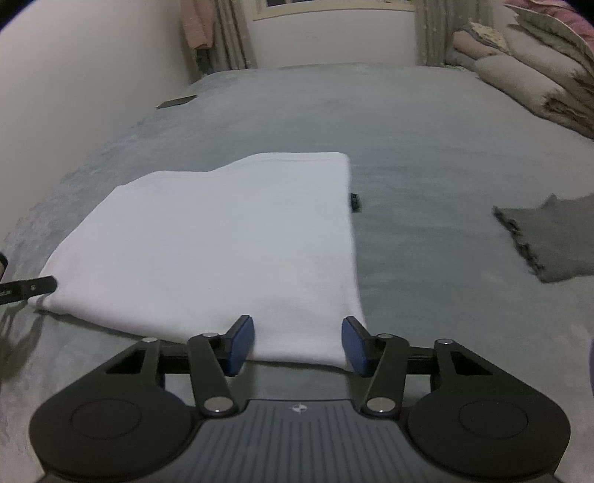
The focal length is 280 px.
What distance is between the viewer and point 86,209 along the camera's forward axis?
0.363 meters

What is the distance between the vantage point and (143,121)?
0.787m

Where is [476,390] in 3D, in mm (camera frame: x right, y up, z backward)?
(47, -35, -55)

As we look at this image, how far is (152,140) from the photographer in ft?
1.852

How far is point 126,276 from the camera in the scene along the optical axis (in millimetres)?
213

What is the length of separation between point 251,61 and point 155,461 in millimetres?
2679

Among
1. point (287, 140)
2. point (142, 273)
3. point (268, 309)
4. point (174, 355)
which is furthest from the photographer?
point (287, 140)

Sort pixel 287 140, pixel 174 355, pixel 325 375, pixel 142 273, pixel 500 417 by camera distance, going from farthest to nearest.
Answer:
pixel 287 140 → pixel 142 273 → pixel 325 375 → pixel 174 355 → pixel 500 417

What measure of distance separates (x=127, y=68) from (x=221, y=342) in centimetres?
213.8

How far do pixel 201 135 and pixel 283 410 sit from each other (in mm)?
565

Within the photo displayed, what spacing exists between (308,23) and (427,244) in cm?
255.0

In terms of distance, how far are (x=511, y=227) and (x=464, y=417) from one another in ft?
0.798

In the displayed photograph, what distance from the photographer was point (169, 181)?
338 mm

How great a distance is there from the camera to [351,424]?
51 millimetres

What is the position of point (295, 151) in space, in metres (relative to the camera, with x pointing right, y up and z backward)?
(-0.004, 0.150, -0.370)

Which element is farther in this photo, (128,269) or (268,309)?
(128,269)

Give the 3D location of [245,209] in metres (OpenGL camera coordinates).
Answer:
(-0.052, 0.047, -0.263)

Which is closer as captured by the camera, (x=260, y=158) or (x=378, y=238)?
(x=378, y=238)

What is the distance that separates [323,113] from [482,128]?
319 millimetres

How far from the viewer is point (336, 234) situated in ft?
0.721

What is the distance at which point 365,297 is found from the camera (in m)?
0.187

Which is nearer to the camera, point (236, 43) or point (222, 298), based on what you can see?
point (222, 298)

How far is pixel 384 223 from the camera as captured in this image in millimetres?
238
